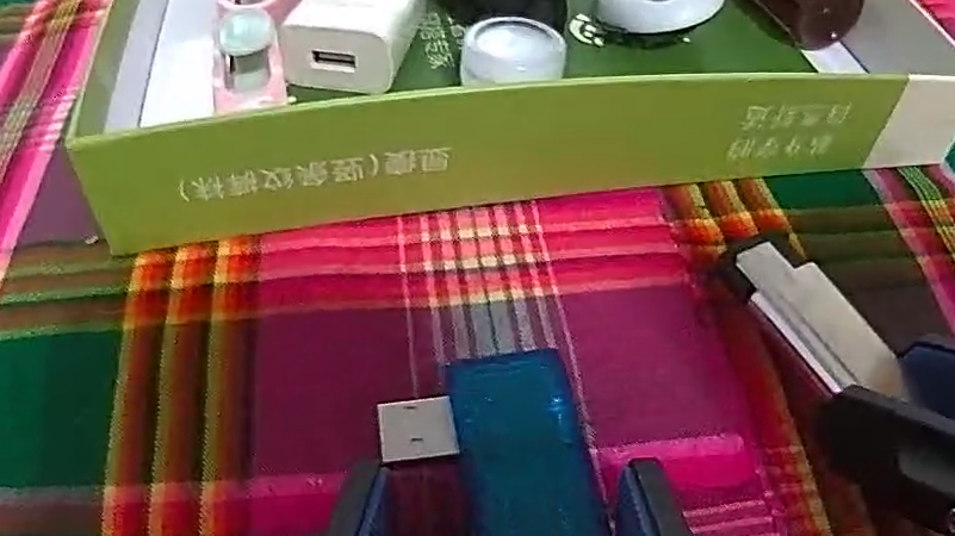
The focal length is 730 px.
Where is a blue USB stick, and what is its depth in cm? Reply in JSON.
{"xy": [532, 496], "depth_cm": 11.7}
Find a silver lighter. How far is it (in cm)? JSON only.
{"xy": [800, 305], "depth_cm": 14.2}
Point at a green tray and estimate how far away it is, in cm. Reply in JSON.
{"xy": [502, 162], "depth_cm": 16.0}
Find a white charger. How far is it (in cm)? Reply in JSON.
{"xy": [353, 31], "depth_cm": 17.8}
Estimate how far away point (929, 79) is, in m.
0.167
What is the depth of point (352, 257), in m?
0.160
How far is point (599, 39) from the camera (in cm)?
21.8
